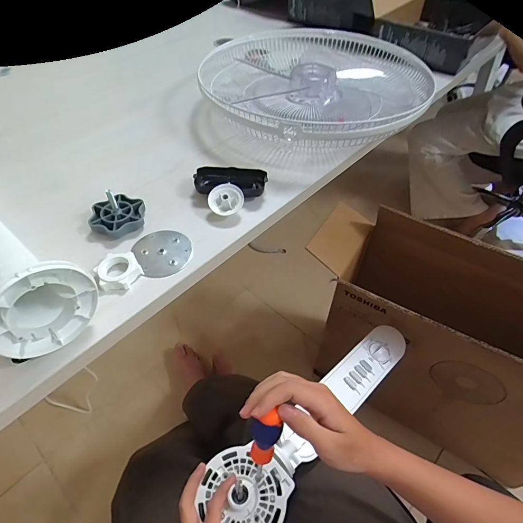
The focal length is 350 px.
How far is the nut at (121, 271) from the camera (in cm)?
44.8
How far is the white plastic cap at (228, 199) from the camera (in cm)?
52.0
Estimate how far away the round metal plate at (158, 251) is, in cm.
47.7
